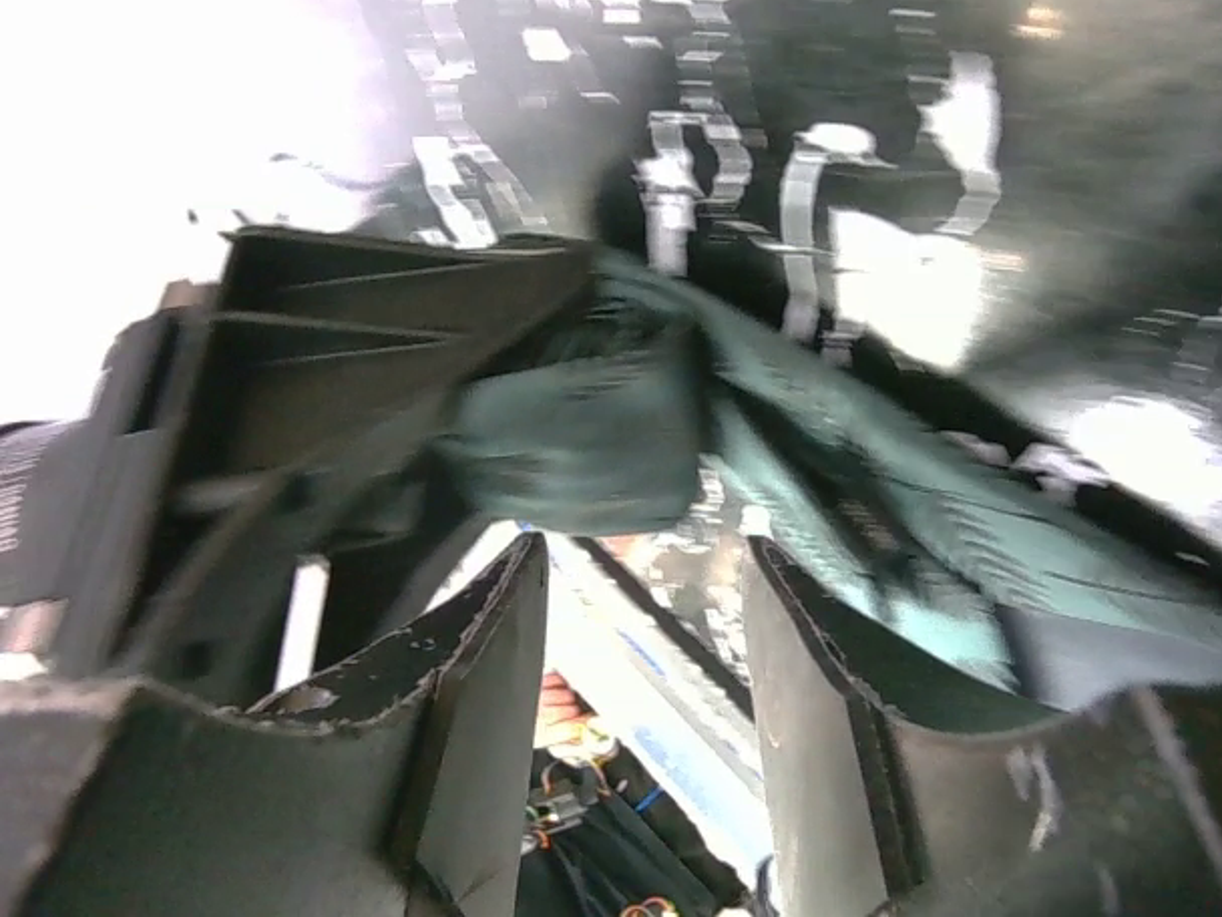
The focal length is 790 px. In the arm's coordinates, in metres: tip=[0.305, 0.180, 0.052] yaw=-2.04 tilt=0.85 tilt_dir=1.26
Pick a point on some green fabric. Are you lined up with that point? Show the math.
Green fabric: pixel (583, 443)
Spot straight below the gripper: (789, 424)
Gap right in the picture ≈ -0.028 m
Gap up in the picture ≈ -0.005 m
Picture right, in the arm's axes = (cos(yaw), sin(yaw)) = (cos(-2.04), sin(-2.04)) = (-0.452, -0.892)
Picture up, in the arm's axes = (-sin(yaw), cos(yaw)) = (0.892, -0.452)
Move = gap right · picture right + gap up · picture up = -0.028 · (-0.452, -0.892) + (-0.005) · (0.892, -0.452) = (0.008, 0.027) m
New position = tip + move = (0.305, 0.180) + (0.008, 0.027) = (0.313, 0.207) m
Distance to move = √(0.008² + 0.027²) = 0.028 m
Lined up (within 0.02 m)? 0.028 ≥ 0.02, so no
